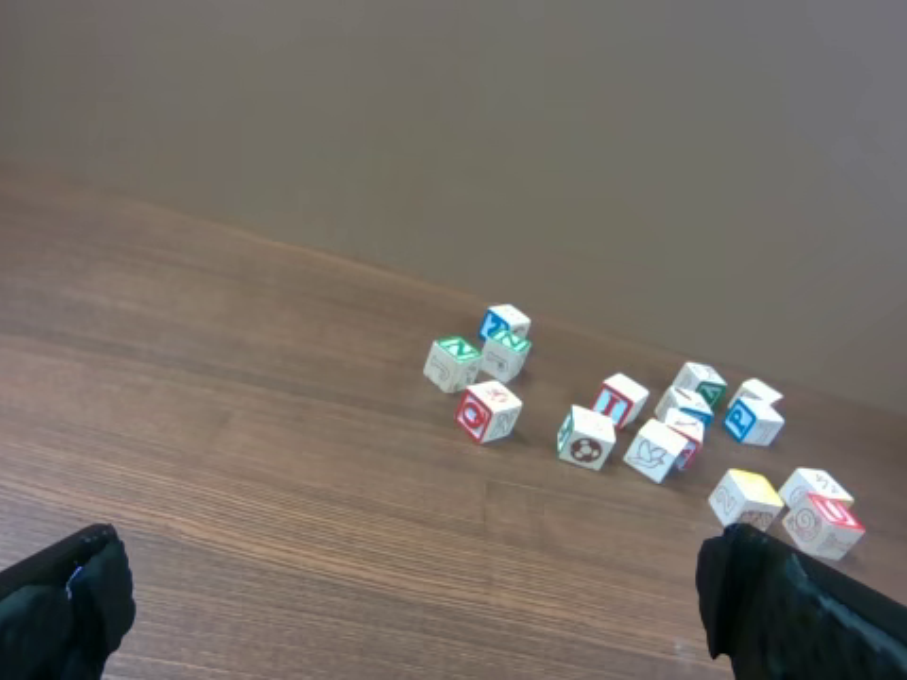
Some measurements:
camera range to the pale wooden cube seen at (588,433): 41.8 cm.
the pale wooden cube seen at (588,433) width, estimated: 3.8 cm.
